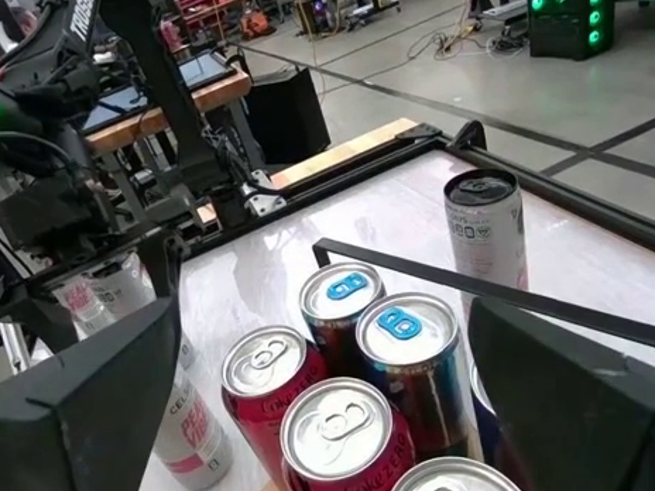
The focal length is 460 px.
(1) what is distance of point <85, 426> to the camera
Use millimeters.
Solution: roughly 60 millimeters
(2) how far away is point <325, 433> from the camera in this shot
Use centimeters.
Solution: roughly 21.4 centimeters
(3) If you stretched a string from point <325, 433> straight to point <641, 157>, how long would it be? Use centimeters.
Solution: roughly 232.7 centimeters
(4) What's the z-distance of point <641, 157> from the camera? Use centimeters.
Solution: roughly 207.4 centimeters
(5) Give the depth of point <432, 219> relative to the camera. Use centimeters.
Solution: roughly 63.5 centimeters
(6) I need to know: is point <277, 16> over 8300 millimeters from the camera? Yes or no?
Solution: no
